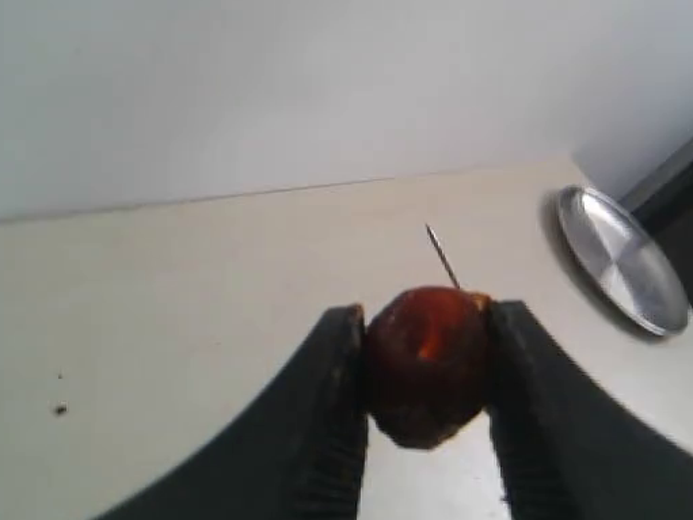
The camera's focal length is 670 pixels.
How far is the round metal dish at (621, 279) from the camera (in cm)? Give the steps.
Actual span ≈ 21.5 cm
Edge pixels: (563, 189), (679, 330)
Apparent span = sqrt((679 - 563)^2 + (330 - 189)^2) = 183 px
Distance from the camera = focal length * actual span / apparent span = 670 * 21.5 / 183 = 78.7 cm
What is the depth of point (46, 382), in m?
0.313
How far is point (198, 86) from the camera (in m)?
0.358
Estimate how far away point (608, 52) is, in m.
0.703
